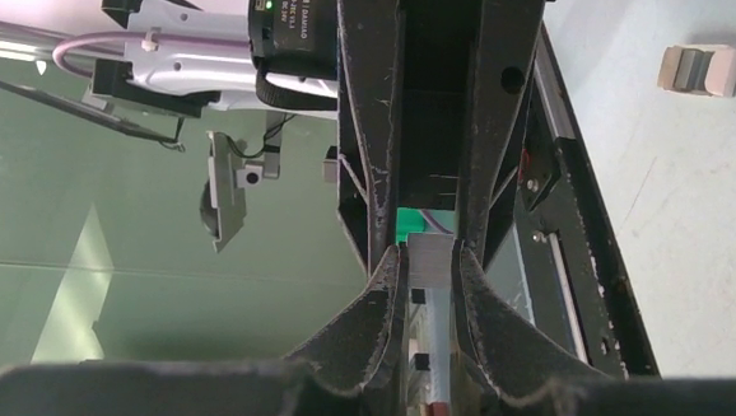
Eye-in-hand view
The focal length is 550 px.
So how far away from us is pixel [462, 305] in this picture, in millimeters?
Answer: It's roughly 96 millimeters from the lens.
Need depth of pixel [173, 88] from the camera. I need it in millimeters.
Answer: Its depth is about 421 millimeters.
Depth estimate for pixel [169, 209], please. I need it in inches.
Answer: Looks like 66.3 inches.
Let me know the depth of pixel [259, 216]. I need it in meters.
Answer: Estimated at 1.703 meters.
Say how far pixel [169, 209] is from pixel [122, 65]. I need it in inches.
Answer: Around 52.8 inches, point to point.
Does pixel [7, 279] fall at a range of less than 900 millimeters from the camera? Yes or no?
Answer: No
